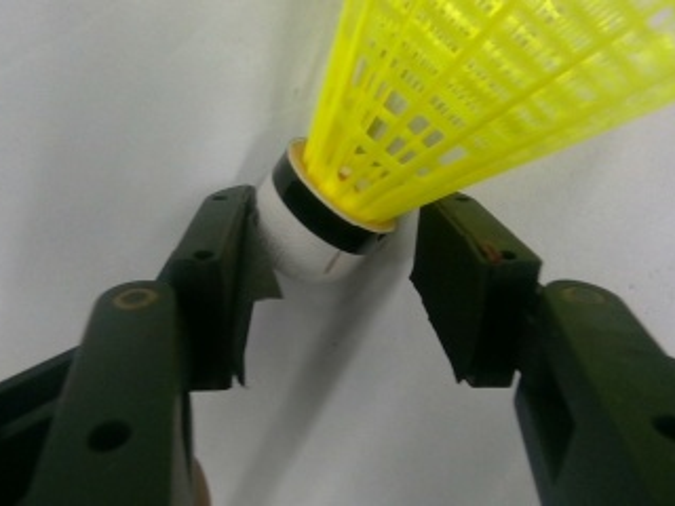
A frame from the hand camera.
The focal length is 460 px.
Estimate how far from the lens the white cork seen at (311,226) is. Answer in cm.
8.7
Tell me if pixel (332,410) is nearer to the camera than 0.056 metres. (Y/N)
N
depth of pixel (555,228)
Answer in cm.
11.5
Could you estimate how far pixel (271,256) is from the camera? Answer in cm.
9.4
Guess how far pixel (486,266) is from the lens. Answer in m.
0.074
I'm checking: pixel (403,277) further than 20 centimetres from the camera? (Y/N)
N
